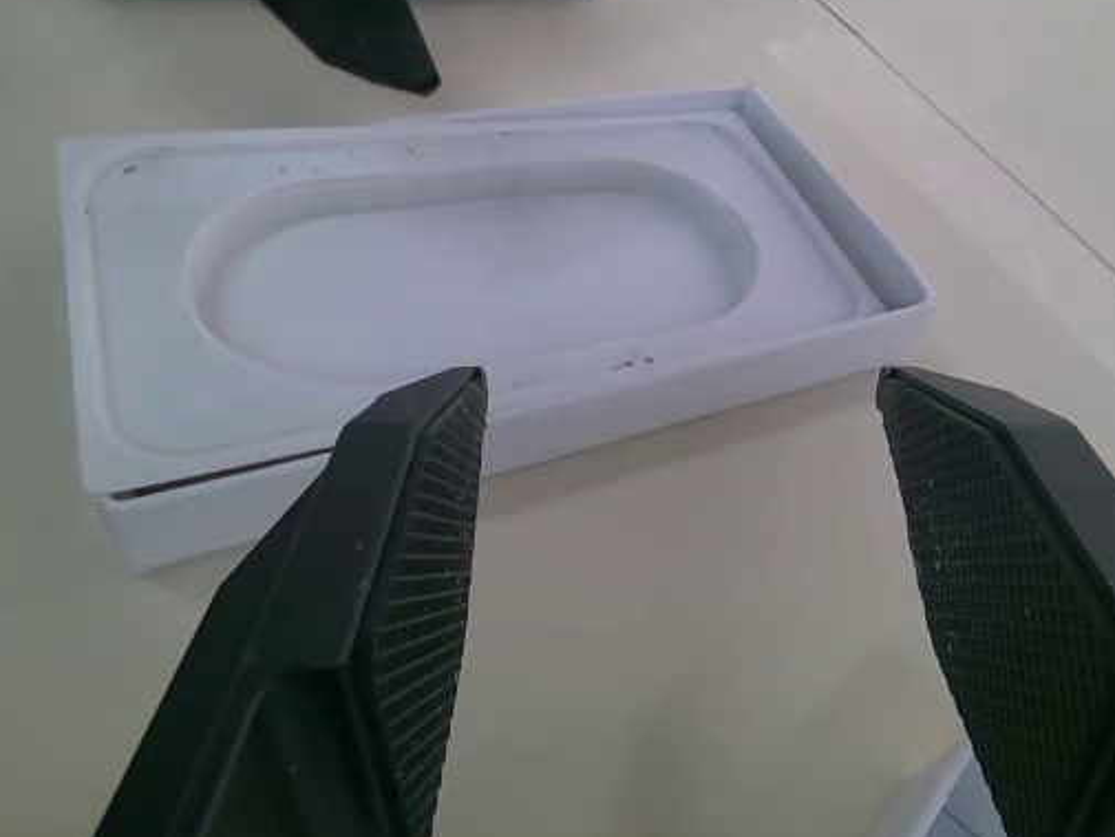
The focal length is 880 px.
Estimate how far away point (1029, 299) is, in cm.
25.0
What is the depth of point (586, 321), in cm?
20.2
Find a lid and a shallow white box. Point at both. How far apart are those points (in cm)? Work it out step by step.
Lid: pixel (1096, 674), depth ≈ 6.0 cm
Shallow white box: pixel (645, 261), depth ≈ 21.9 cm
Gap across the image ≈ 4.9 cm
Depth gap = 21.9 − 6.0 = 15.9 cm
Straight-line distance = √(gap across the image² + depth gap²) = √(4.9² + 15.9²) = 16.6 cm
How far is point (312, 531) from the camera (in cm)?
6.7
